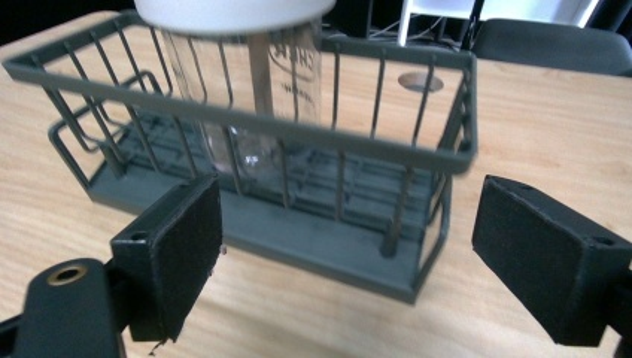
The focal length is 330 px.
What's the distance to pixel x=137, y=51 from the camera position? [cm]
Around 42.9 centimetres.

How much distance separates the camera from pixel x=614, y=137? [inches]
Around 11.3 inches.

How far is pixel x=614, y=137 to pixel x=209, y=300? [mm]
Around 359 millimetres.

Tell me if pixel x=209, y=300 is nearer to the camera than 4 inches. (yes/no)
No.

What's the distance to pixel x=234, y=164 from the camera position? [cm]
Around 17.8 centimetres.

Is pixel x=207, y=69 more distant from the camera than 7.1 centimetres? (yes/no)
Yes.

